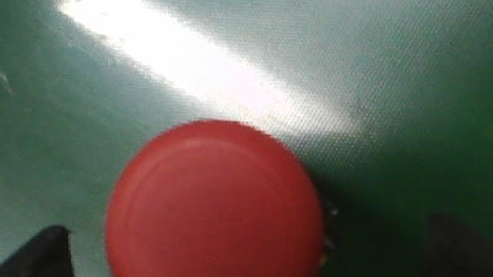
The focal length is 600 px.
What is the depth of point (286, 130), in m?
0.175
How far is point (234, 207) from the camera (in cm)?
10.1
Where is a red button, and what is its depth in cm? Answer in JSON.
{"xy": [216, 227], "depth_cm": 10.1}
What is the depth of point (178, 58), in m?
0.181
